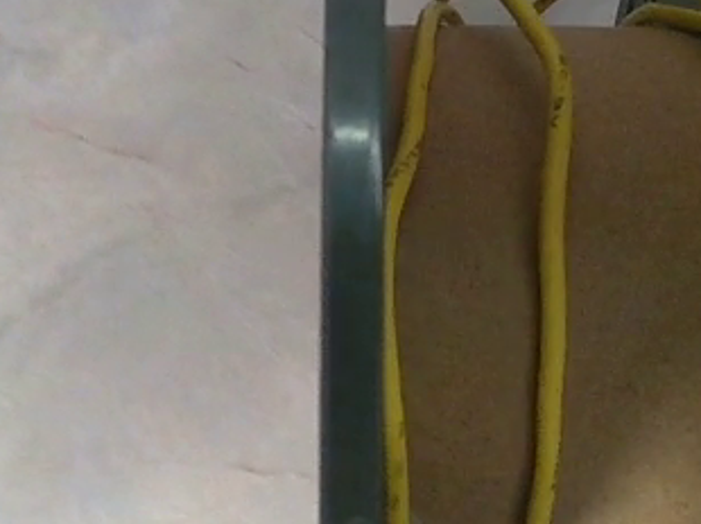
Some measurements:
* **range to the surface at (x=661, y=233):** 4.7 in
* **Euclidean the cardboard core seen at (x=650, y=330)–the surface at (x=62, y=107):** 8.1 in
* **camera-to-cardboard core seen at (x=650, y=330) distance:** 4.7 in
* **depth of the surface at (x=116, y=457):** 11.0 in
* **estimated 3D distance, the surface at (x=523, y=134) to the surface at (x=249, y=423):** 6.9 in
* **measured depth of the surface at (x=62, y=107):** 10.6 in
